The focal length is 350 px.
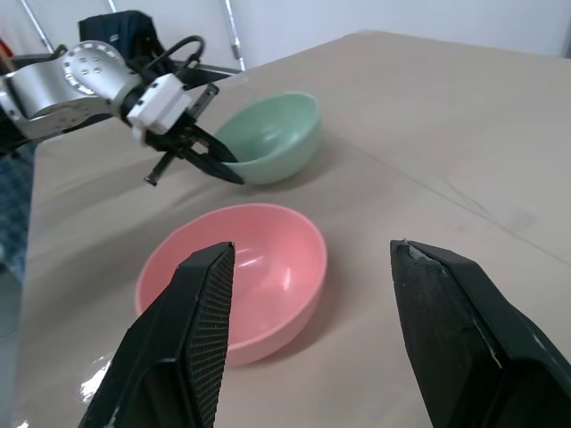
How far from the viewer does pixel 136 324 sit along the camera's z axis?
0.065 m

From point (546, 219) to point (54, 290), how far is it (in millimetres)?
447

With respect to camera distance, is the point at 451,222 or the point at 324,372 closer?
the point at 324,372

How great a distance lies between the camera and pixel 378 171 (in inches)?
15.28

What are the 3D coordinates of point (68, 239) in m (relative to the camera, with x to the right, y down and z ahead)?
(-0.242, 0.029, 0.397)

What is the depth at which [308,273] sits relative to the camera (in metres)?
0.263

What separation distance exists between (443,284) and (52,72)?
0.379m

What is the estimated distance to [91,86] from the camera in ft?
1.071

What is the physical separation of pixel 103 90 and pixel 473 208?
0.358m

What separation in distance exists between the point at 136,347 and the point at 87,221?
0.412m

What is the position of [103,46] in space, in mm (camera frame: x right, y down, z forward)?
(-174, -163, 340)

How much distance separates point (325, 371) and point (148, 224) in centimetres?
25.9

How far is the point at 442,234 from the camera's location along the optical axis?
0.975 ft

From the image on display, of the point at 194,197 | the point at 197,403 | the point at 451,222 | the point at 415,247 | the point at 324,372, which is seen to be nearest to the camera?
the point at 197,403

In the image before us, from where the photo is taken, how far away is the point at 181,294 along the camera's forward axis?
70 millimetres

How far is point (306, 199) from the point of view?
0.369m

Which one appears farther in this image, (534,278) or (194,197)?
(194,197)

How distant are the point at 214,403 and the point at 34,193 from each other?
542 mm

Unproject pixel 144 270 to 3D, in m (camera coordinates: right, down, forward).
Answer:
(-0.097, 0.041, 0.252)

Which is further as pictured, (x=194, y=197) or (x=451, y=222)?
(x=194, y=197)

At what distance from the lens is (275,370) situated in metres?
0.230

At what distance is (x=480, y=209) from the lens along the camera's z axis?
31.2 centimetres

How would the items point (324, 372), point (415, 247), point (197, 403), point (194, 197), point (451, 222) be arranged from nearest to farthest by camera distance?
point (197, 403) → point (415, 247) → point (324, 372) → point (451, 222) → point (194, 197)
